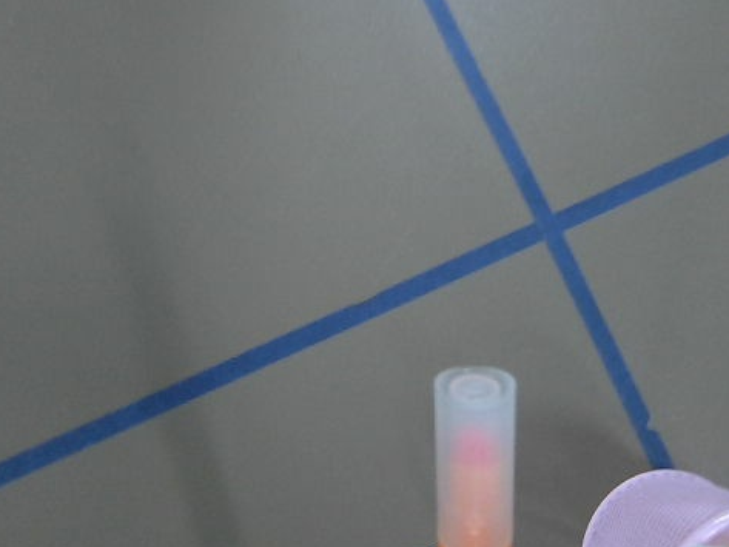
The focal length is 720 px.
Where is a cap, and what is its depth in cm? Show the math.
Location: (472, 456)
Edge pixels: (436, 472), (513, 472)
Span in the image = 513 - 436 = 77 px
Physical span: about 1.7 cm
Distance = focal length * physical span / span in the image = 720 * 1.7 / 77 = 15.9 cm
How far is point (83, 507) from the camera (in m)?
0.317
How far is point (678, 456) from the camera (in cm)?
33.5
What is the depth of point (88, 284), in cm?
33.5
